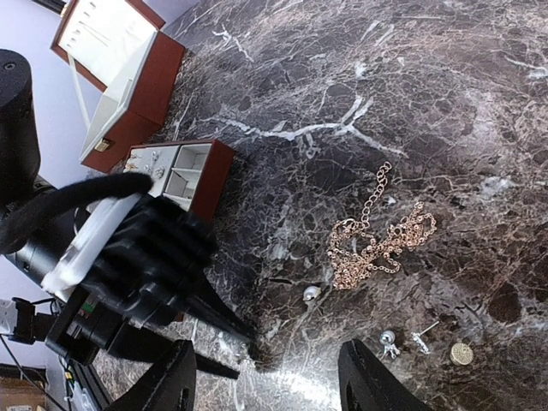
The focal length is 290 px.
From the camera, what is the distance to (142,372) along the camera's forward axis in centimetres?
25.2

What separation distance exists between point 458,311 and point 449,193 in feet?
0.186

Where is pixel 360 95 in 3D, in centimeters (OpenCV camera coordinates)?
(6.2, -7.2, 17.6)

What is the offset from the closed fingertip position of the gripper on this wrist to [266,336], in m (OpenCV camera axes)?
(0.000, 0.030, 0.078)

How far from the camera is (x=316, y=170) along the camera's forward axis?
184mm

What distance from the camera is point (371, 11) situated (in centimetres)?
19.0

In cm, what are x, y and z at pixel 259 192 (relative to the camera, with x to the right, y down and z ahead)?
(-0.5, -1.0, 21.3)

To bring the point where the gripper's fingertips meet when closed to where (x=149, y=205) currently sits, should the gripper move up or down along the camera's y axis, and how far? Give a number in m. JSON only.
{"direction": "up", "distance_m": 0.052}

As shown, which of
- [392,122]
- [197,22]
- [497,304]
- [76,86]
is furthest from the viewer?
[76,86]

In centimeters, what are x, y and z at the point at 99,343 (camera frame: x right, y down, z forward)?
(-7.8, 6.5, 11.2)

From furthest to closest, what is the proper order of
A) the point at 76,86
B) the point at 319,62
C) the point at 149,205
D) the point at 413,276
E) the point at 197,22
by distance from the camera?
1. the point at 76,86
2. the point at 197,22
3. the point at 319,62
4. the point at 413,276
5. the point at 149,205

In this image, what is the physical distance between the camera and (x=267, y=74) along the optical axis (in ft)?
0.825

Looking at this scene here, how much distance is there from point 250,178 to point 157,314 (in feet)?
0.543

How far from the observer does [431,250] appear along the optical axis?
124 millimetres

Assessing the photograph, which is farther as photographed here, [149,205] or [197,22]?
[197,22]

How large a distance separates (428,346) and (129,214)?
13.3 centimetres

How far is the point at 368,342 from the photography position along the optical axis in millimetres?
130

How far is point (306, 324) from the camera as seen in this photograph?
0.513 feet

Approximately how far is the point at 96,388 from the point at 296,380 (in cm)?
36.0

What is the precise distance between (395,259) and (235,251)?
0.379 ft

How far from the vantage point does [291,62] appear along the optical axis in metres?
0.234

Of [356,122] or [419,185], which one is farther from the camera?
[356,122]

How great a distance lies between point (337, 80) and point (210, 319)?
0.588 feet

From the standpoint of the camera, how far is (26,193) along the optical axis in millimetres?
122

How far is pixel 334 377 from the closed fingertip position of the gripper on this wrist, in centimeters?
6.7

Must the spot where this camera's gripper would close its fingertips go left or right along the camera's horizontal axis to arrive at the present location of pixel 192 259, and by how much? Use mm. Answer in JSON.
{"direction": "left", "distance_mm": 20}

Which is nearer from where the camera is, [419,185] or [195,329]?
[419,185]
